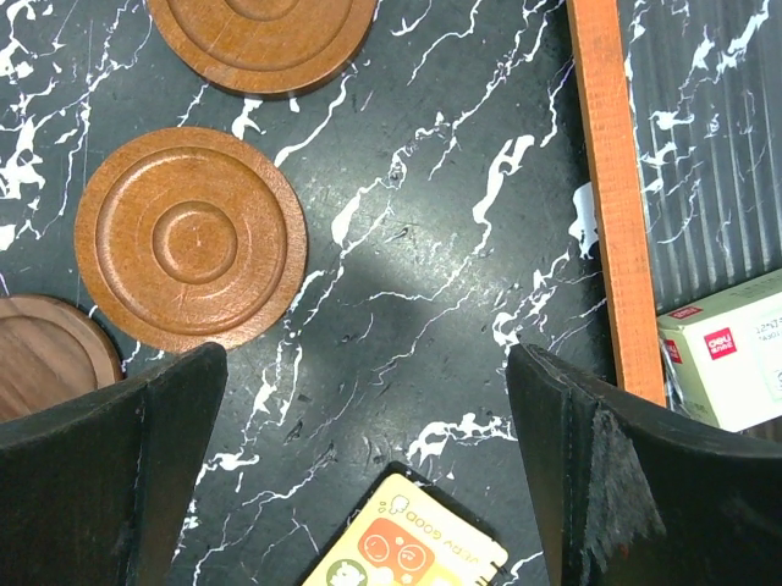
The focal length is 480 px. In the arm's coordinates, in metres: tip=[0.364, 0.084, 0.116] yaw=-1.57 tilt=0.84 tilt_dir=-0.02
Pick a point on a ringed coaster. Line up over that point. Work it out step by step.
Ringed coaster: at (191, 232)
Where the gripper would land: (364, 322)
Error right in the picture ~ -0.085 m
Error up in the picture ~ 0.045 m
Picture right, in the arm's axes = (cos(yaw), sin(yaw)) = (cos(-1.57), sin(-1.57)) = (0.001, -1.000)
Picture up, in the arm's axes = (-sin(yaw), cos(yaw)) = (1.000, 0.001)
Move = error right * picture right + error up * picture up = -0.085 * (0.001, -1.000) + 0.045 * (1.000, 0.001) = (0.045, 0.085) m
New position = tip + move = (0.364, 0.084) + (0.045, 0.085) = (0.409, 0.169) m
Length of the move = sqrt(0.045**2 + 0.085**2) = 0.096 m
Lined up before the move (within 0.02 m)? 0.096 >= 0.02, so no
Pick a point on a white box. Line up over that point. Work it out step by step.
White box: at (723, 338)
Where the gripper would land: (364, 322)
Error right in the picture ~ 0.166 m
Error up in the picture ~ -0.004 m
Picture right, in the arm's axes = (cos(yaw), sin(yaw)) = (cos(-1.57), sin(-1.57)) = (0.001, -1.000)
Picture up, in the arm's axes = (-sin(yaw), cos(yaw)) = (1.000, 0.001)
Move = error right * picture right + error up * picture up = 0.166 * (0.001, -1.000) + (-0.004) * (1.000, 0.001) = (-0.004, -0.166) m
New position = tip + move = (0.364, 0.084) + (-0.004, -0.166) = (0.360, -0.082) m
Length of the move = sqrt((-0.004)**2 + (-0.166)**2) = 0.166 m
Lined up before the move (within 0.02 m)? 0.166 >= 0.02, so no
